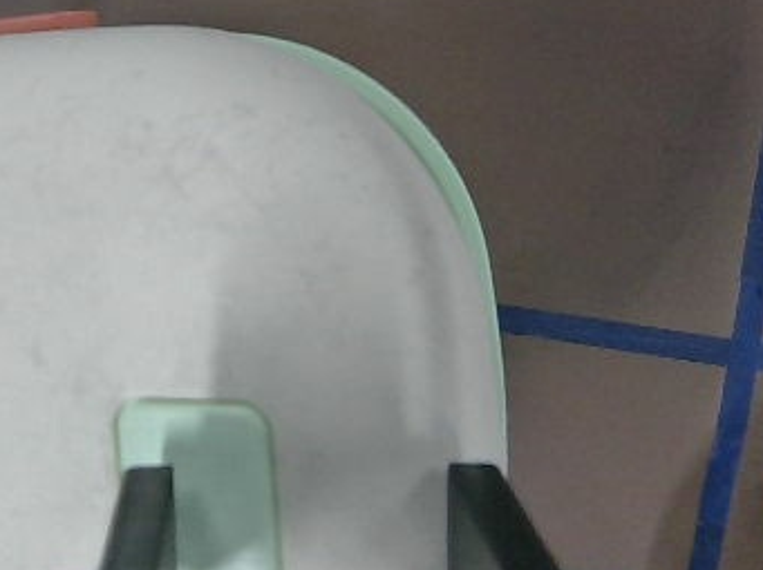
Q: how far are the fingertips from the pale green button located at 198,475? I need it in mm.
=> 20 mm
